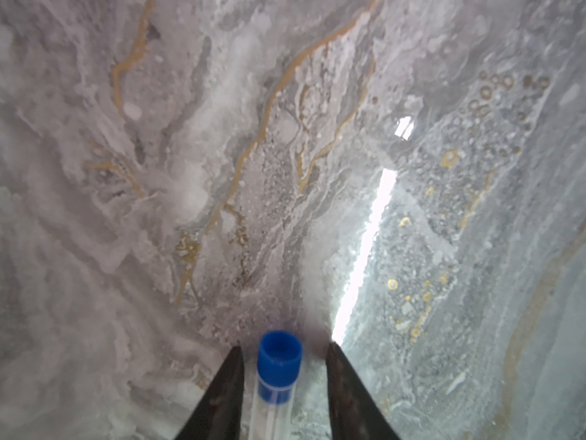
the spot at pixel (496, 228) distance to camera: 9.3 centimeters
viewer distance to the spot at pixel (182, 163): 7.8 centimeters
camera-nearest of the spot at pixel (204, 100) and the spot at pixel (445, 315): The spot at pixel (204, 100)
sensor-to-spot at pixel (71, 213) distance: 7.9 centimeters
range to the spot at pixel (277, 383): 8.4 centimeters
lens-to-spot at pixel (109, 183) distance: 7.8 centimeters
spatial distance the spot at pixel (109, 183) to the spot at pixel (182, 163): 2.5 centimeters
